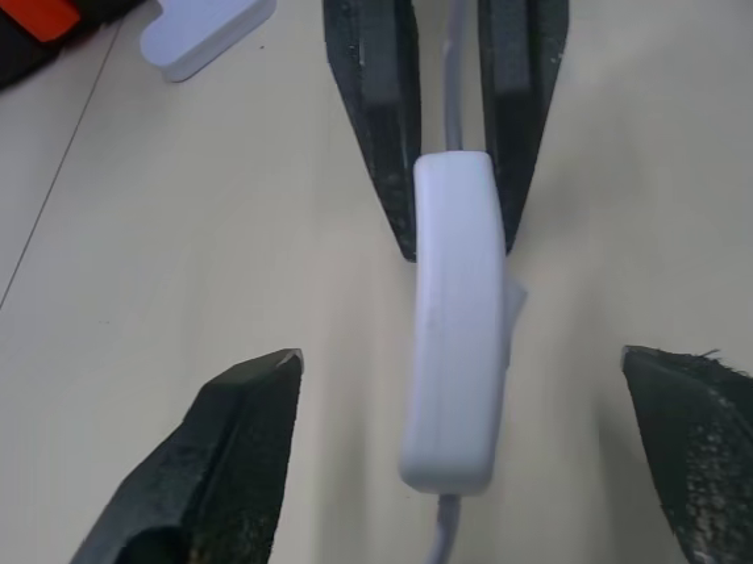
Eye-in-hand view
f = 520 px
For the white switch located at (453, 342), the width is 0.015 meters.
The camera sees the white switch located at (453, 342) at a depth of 0.082 meters.
